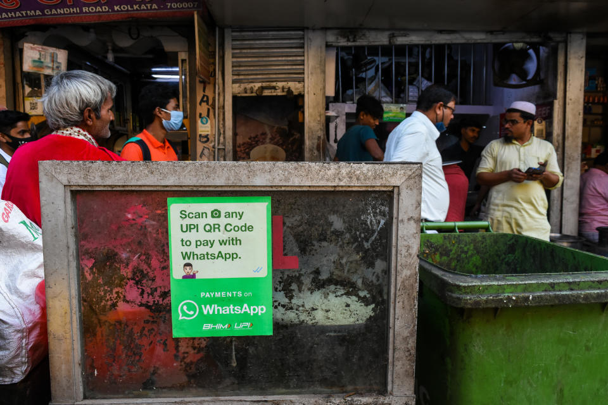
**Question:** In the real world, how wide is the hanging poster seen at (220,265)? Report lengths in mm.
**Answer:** Roughly 285 mm.

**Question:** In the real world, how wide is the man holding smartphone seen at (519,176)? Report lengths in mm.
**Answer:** Roughly 577 mm.

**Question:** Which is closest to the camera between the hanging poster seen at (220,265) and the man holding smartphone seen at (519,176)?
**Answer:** The hanging poster is closer.

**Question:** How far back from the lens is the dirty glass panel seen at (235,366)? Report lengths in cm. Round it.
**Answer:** Looks like 155 cm.

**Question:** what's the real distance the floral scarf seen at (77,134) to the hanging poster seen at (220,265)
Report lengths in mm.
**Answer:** About 883 mm, straight-line.

